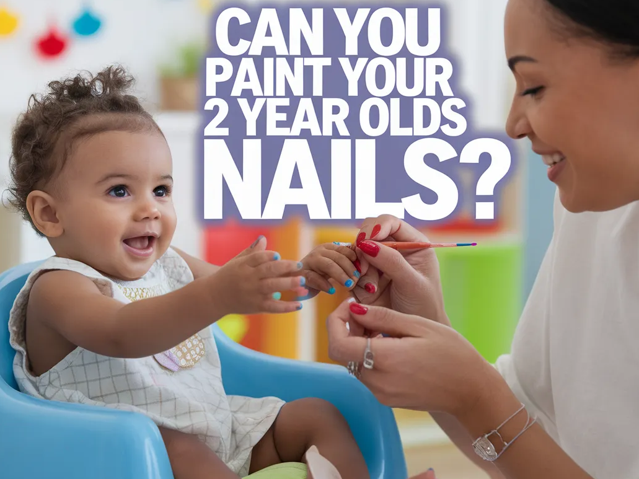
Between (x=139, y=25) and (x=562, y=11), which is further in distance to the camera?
(x=139, y=25)

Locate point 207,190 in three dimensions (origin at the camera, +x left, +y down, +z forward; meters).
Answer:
(0.38, -0.17, 2.73)

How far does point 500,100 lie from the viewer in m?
3.03

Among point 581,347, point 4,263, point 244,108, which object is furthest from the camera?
point 244,108

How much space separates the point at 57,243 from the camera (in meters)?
1.12

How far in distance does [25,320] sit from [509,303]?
193 centimetres

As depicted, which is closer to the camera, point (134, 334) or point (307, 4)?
point (134, 334)

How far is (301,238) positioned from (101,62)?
96cm

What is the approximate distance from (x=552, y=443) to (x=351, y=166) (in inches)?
81.6

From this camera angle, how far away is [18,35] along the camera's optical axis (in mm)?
2676

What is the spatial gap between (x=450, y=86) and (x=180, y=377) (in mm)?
2037

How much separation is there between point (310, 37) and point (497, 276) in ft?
3.53

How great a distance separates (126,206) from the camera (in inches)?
42.9

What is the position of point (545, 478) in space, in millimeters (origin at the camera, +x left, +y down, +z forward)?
(-249, 263, 879)

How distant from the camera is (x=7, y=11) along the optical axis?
265 centimetres

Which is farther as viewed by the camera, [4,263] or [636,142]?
[4,263]

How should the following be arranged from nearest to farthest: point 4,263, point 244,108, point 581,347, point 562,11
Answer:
point 562,11 → point 581,347 → point 4,263 → point 244,108

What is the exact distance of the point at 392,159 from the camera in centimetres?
289

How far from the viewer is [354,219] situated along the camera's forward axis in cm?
289

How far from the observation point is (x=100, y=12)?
9.21 ft

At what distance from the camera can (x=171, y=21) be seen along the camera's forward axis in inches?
115

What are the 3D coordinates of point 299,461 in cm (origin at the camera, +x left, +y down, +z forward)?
(3, 31, 113)

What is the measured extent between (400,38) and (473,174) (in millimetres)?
560
